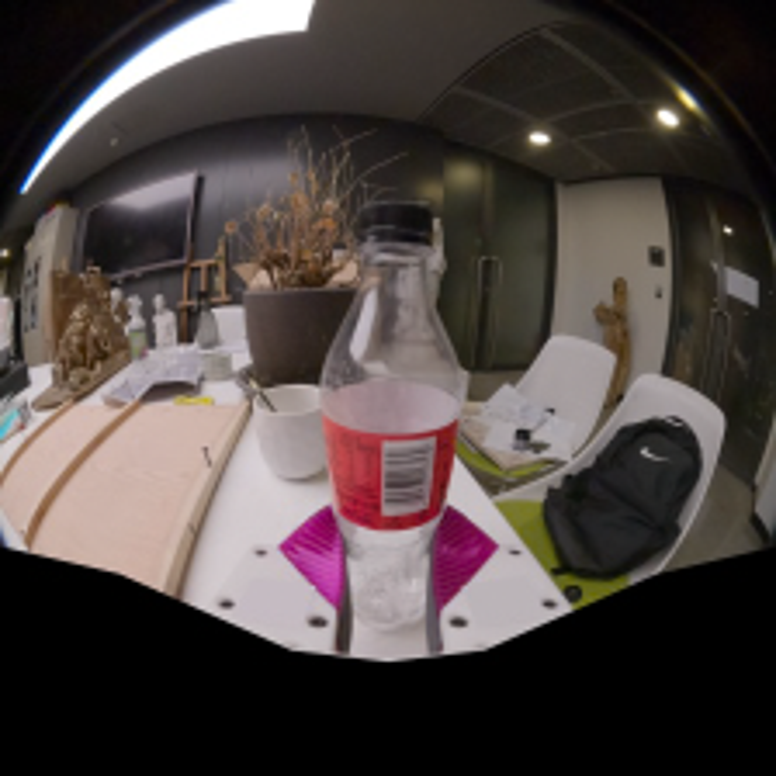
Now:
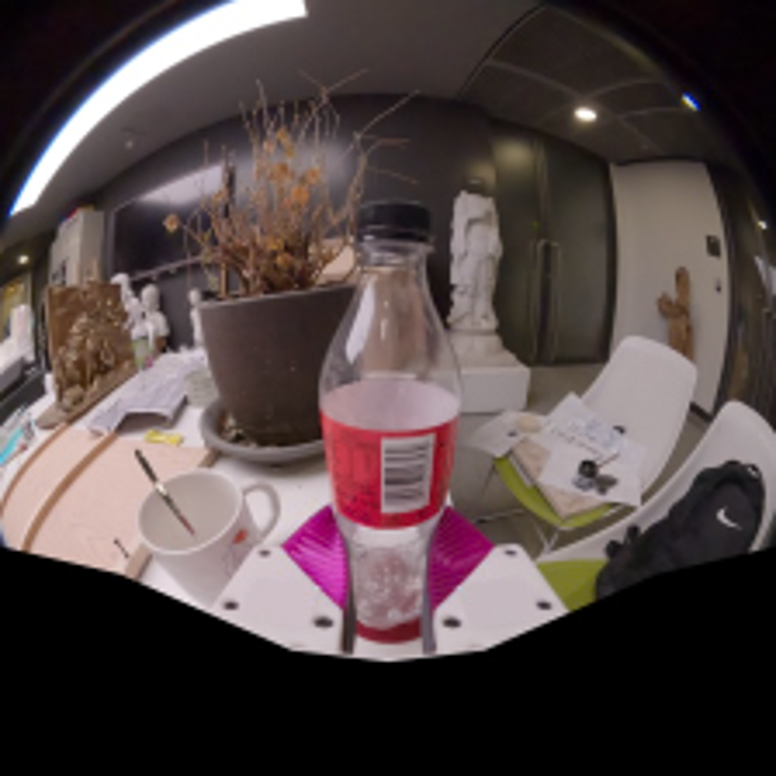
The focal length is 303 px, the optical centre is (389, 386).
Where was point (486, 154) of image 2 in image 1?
[438, 174]
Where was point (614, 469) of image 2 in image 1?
[546, 436]
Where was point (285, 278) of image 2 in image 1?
[314, 280]
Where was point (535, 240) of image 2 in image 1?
[476, 256]
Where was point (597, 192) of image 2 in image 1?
[541, 210]
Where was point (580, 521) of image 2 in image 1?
[521, 473]
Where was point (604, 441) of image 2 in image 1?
[537, 420]
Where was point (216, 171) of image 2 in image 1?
[189, 178]
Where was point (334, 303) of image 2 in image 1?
[350, 298]
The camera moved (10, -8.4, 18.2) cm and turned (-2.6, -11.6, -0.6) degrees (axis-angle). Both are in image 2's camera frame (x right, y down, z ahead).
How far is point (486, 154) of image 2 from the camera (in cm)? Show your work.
In image 1: (438, 174)
Lens distortion: too large to triangulate
Depth by eye ≈ 204.1 cm
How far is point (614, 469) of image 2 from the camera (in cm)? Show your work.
In image 1: (546, 436)
Lens distortion: too large to triangulate
Depth by eye ≈ 65.0 cm
